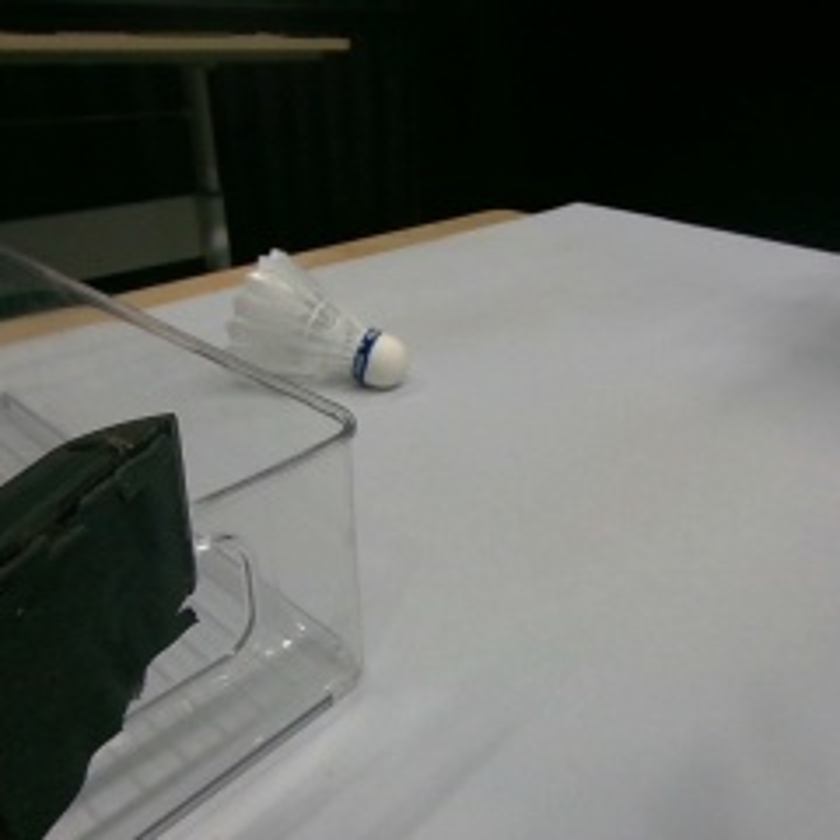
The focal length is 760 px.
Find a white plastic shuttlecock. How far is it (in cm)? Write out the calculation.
Position in the image: (292, 330)
Edge pixels: (243, 291), (369, 386)
Size in the image = √((369 − 243)² + (386 − 291)²) = 158 px
True size ≈ 7.1 cm
Depth = focal length × true size ÷ size in the image = 760 × 7.1 ÷ 158 = 34.2 cm
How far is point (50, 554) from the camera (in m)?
0.067
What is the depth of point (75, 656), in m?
0.071
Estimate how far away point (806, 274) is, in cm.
57.0
